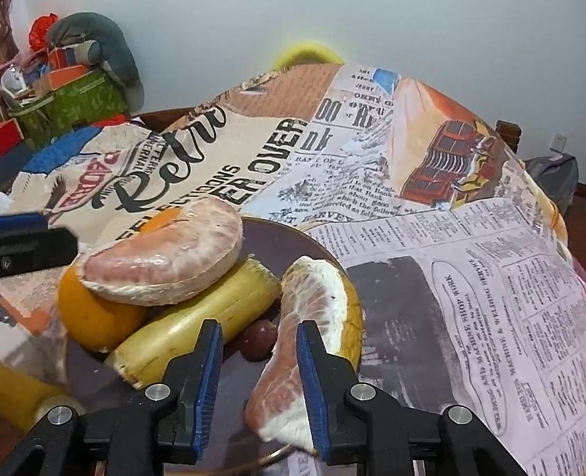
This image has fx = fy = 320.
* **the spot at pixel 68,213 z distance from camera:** 12 in.
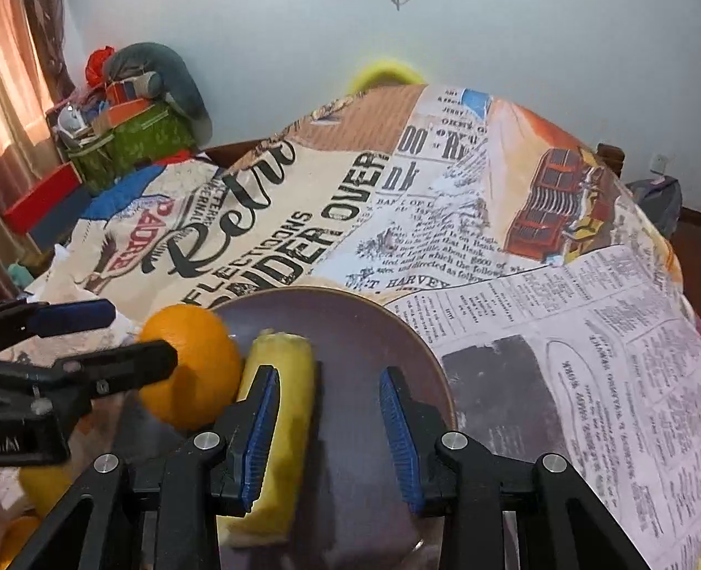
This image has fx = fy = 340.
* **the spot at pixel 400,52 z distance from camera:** 42 in.
